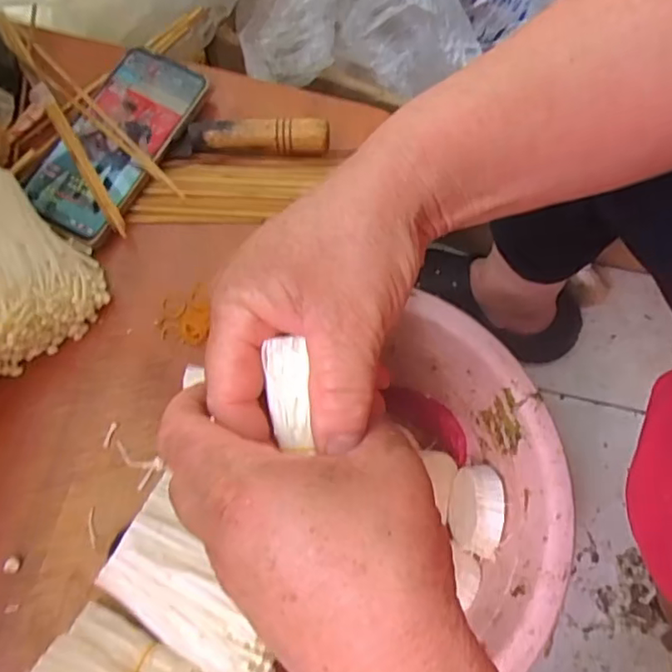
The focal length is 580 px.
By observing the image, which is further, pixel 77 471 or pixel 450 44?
pixel 450 44

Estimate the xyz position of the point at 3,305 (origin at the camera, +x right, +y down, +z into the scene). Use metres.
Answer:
(-0.200, -0.018, 0.352)

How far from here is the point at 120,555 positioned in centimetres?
32.3

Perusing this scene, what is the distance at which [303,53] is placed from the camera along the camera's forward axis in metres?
0.529

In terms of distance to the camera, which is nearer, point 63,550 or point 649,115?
point 649,115

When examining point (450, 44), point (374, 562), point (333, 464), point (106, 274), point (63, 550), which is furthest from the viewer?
point (450, 44)

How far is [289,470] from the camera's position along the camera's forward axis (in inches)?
7.78

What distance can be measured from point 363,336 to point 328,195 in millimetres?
55

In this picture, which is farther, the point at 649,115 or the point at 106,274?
the point at 106,274

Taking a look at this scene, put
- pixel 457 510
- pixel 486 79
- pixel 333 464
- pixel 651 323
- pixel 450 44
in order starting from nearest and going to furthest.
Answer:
pixel 333 464
pixel 486 79
pixel 450 44
pixel 457 510
pixel 651 323

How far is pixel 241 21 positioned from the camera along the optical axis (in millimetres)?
595

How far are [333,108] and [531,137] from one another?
0.938ft

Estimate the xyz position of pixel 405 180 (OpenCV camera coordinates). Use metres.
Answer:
(0.026, -0.059, 0.221)

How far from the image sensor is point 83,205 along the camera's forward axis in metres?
0.426

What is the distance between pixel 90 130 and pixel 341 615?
403 mm

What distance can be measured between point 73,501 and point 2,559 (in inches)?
2.01

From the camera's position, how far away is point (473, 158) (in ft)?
0.740

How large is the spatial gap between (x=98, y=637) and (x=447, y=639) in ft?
0.821

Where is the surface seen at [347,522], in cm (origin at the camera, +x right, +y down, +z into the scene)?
(0.4, 5.9, 18.4)

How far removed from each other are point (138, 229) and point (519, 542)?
0.418 m

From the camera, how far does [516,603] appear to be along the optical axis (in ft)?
1.603

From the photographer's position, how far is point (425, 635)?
16.9 centimetres

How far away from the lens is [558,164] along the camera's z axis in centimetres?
23.7
